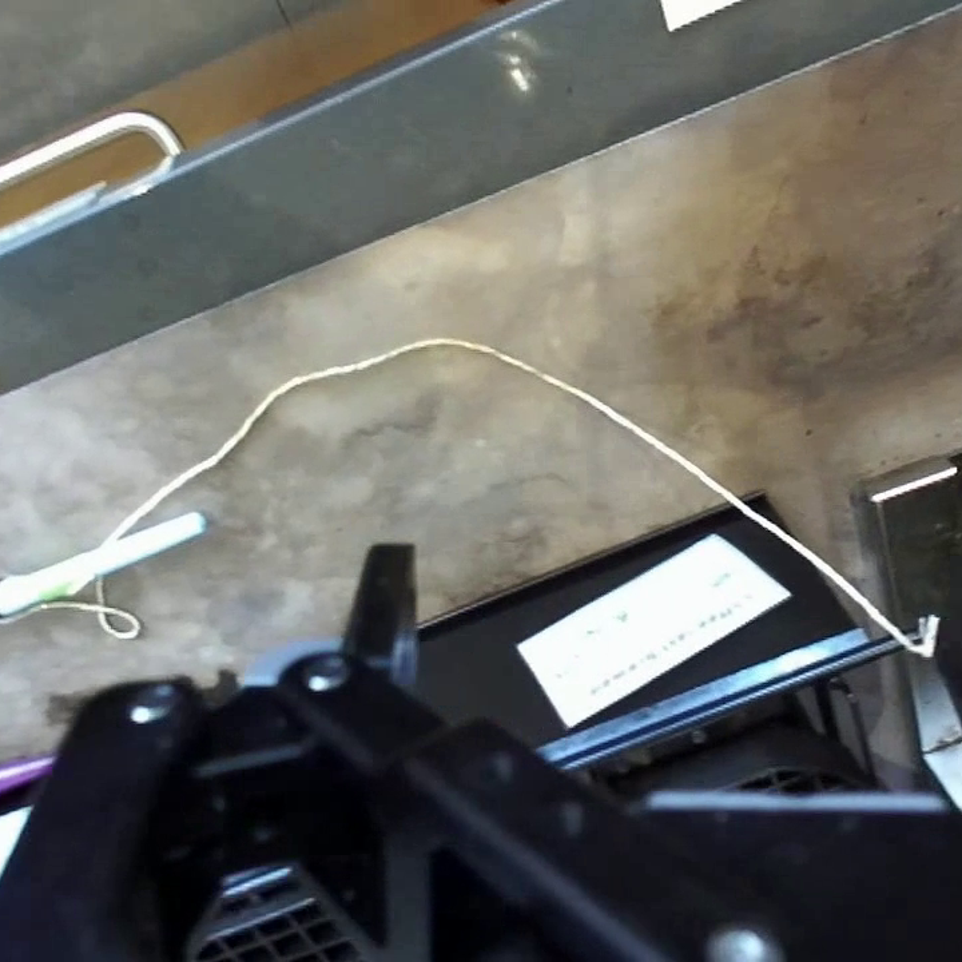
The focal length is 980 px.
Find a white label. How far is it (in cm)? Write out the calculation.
Location: (699, 596)
Edge pixels: (543, 687), (754, 564)
Span in pixels = √((754 − 543)² + (687 − 564)²) = 244 px
True span ≈ 9.5 cm
Depth = focal length × true span / span in pixels = 980 × 9.5 / 244 = 38.2 cm
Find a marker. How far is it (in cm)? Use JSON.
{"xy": [11, 596], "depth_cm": 39.2}
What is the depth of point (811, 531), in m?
0.43
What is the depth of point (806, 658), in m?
0.34
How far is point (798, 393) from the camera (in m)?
0.39
